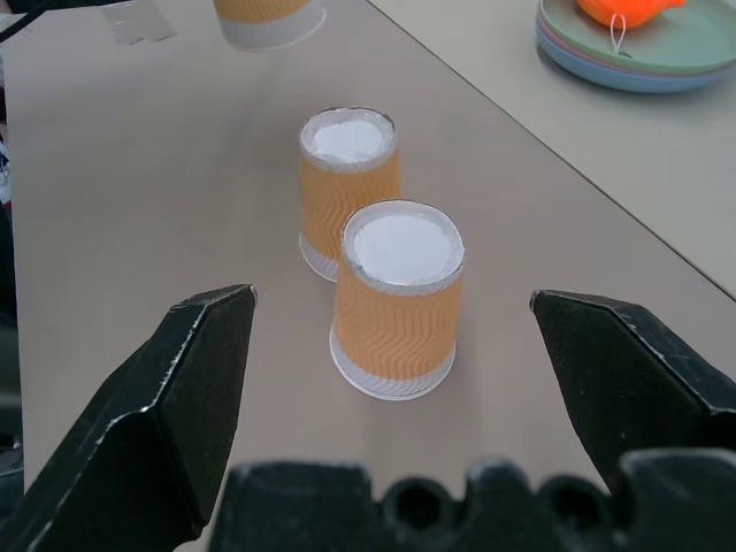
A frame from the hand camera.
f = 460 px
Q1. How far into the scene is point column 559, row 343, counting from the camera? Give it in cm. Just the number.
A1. 9.2

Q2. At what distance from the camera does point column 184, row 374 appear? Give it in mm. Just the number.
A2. 63

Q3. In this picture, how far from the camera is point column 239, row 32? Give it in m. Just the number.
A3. 0.295

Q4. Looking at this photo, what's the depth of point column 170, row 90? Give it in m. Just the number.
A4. 0.422

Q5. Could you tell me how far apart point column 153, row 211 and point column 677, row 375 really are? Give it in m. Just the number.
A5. 0.328

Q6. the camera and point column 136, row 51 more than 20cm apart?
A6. yep

